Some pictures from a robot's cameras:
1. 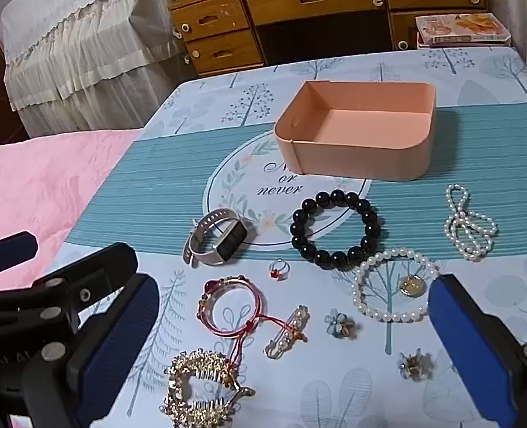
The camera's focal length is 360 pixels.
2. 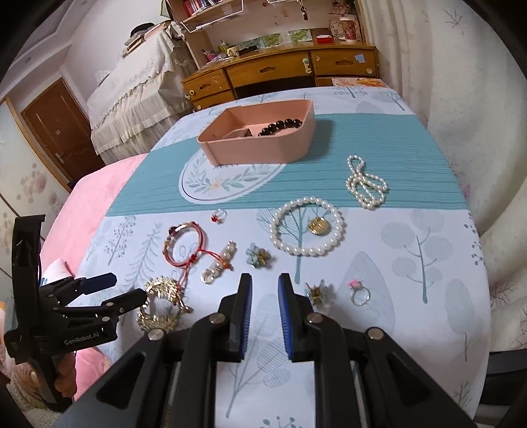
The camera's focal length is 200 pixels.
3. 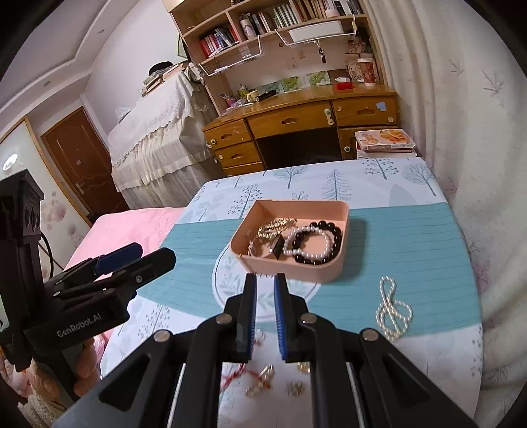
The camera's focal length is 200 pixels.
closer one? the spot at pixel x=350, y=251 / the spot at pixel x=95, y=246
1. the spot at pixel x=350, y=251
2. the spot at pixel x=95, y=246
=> 1
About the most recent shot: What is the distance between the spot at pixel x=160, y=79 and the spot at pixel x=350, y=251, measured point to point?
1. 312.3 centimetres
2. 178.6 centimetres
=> 2
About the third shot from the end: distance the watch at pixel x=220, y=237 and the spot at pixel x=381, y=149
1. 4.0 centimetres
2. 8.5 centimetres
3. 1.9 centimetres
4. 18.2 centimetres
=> 4
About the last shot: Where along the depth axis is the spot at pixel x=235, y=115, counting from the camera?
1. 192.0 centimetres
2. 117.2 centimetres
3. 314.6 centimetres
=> 2
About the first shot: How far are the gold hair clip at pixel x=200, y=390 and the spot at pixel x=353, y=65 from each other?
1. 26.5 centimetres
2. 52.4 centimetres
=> 2
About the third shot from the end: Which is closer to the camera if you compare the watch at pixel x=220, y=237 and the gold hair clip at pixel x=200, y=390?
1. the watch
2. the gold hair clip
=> 2
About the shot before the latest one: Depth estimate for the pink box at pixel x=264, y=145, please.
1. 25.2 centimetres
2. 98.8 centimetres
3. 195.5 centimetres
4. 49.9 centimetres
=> 1
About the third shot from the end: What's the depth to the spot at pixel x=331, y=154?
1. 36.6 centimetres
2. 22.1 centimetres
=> 1
